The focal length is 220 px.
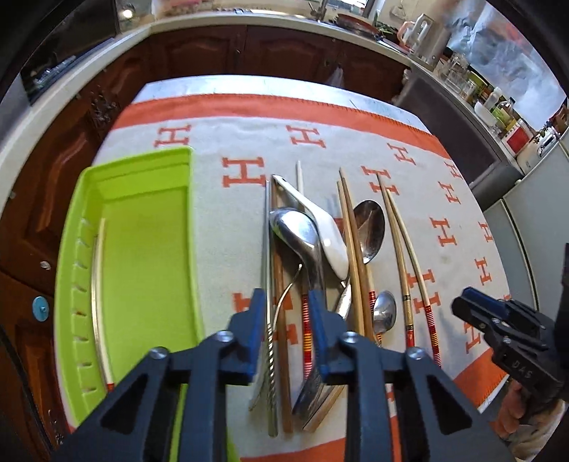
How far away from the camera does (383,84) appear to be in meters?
0.756

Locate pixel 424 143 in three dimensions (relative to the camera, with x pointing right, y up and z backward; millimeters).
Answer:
(303, 210, -365)

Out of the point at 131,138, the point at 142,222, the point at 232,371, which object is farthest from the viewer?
the point at 131,138

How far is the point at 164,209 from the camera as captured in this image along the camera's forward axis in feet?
0.606

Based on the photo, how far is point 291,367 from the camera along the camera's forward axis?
15.0 cm

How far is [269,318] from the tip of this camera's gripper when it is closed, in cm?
4.1

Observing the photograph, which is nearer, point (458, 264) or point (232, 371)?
point (232, 371)

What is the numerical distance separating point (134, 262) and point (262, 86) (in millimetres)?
362

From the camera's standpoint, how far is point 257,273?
0.588ft

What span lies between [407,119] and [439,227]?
33.9 centimetres

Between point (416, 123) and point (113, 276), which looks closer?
point (113, 276)

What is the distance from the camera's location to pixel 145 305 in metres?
0.145

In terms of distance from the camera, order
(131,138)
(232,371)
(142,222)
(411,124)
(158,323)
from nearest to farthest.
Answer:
1. (232,371)
2. (158,323)
3. (142,222)
4. (131,138)
5. (411,124)

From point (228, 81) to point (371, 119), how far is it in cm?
28.1

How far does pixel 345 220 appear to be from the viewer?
0.195 meters

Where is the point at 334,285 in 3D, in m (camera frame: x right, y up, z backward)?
(0.045, -0.038, -0.187)

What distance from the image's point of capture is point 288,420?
0.420ft

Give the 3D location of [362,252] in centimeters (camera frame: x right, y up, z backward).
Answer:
(7.1, -1.0, -18.8)

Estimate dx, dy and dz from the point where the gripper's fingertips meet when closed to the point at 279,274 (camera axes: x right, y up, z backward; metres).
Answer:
(-0.003, 0.007, -0.050)

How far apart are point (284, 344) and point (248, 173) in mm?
170

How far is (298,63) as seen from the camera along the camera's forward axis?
0.652 meters

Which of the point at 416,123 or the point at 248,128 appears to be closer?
the point at 248,128

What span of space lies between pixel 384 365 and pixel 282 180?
186 millimetres

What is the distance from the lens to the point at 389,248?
0.219 metres

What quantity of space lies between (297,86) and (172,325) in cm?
44.2

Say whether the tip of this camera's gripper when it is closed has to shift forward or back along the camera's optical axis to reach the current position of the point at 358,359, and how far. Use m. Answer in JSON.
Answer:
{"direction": "back", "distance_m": 0.066}

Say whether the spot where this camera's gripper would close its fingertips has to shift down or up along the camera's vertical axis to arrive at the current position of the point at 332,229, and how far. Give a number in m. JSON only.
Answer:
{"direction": "up", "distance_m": 0.045}
